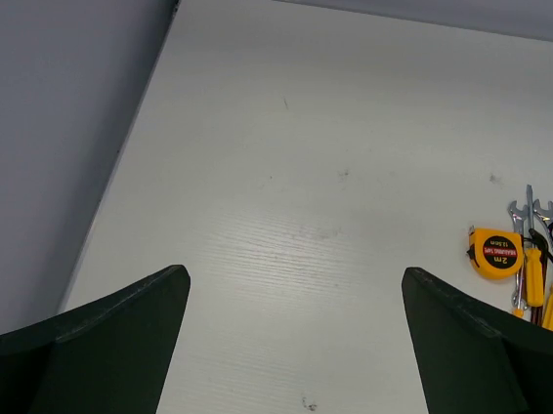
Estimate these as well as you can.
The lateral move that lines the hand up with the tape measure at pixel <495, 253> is 21.7 cm right.
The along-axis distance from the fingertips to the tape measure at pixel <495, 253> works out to 17.3 cm.
